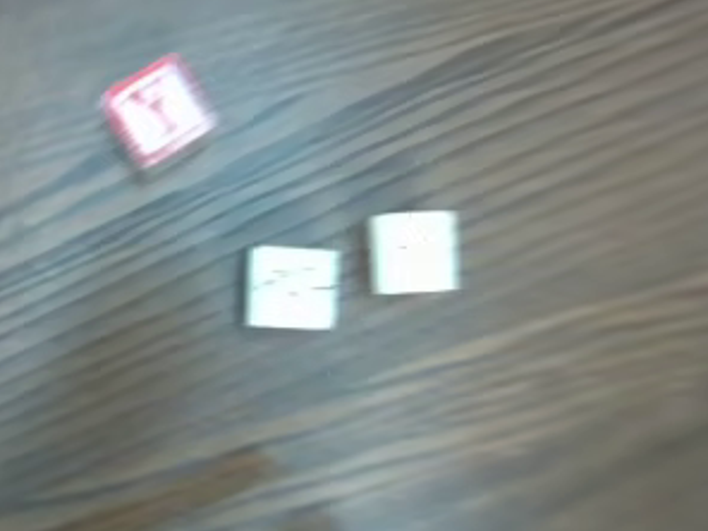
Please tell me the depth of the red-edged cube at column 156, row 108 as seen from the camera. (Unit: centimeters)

Roughly 27.5 cm

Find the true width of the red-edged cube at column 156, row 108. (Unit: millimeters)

Roughly 33 mm

